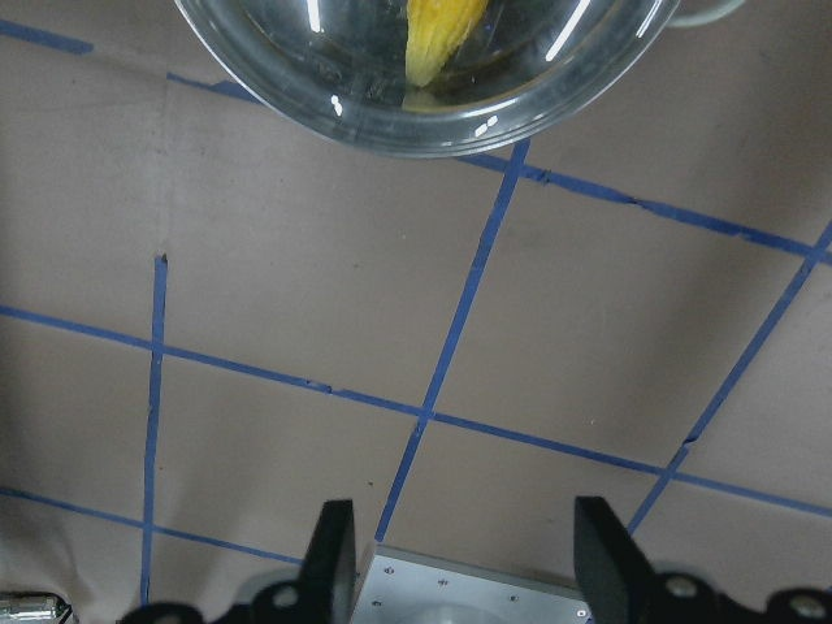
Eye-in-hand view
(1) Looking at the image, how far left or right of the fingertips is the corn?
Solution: The left-right offset of the corn with respect to the end effector is 1 millimetre left.
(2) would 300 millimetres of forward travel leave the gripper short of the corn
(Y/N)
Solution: N
